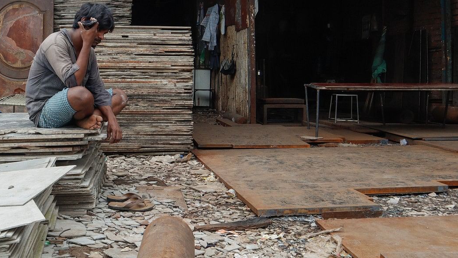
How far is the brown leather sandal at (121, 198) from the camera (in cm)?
379.5
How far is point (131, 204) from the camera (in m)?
3.59
